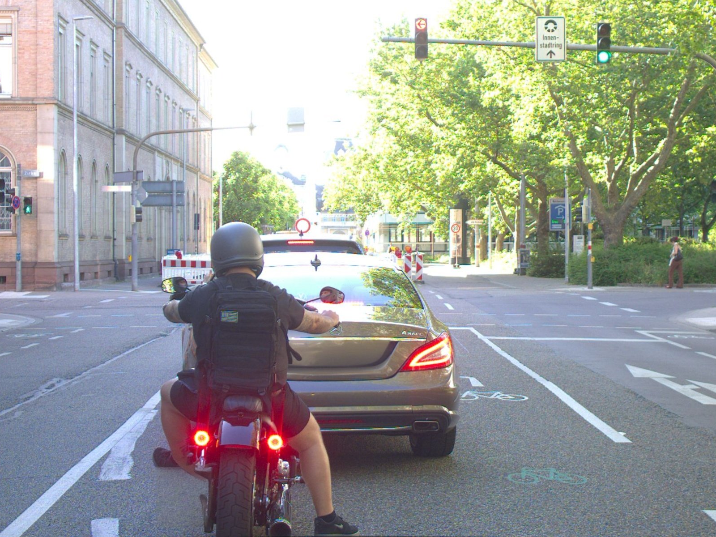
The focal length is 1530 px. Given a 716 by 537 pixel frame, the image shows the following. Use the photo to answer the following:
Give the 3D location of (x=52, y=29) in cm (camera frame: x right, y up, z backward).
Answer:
(-962, 747, -4819)

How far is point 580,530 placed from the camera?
27.3ft

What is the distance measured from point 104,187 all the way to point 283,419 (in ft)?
160

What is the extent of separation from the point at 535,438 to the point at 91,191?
3822 centimetres

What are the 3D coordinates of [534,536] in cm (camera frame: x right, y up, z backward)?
(93, -140, -805)

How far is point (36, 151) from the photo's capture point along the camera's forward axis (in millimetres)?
48332

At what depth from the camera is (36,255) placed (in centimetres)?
4823

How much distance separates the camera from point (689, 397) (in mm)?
15641

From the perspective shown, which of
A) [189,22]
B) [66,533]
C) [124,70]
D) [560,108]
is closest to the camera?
[66,533]

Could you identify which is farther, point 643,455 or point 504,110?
point 504,110

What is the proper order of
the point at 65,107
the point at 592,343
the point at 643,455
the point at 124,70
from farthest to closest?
the point at 124,70
the point at 65,107
the point at 592,343
the point at 643,455

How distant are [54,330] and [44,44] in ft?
73.3

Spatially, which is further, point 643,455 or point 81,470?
point 643,455

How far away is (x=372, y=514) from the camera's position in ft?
28.4

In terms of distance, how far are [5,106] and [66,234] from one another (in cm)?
446

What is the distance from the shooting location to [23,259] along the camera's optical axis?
48.4 metres

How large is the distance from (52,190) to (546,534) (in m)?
41.8

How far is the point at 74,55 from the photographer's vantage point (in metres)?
50.5

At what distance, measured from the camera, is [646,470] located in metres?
10.4

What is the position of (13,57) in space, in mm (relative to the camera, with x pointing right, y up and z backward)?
(-10904, 6633, -48520)

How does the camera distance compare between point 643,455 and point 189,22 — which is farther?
point 189,22

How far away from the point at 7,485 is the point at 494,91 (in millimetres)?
60819

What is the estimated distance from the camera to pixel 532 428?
12.6 meters
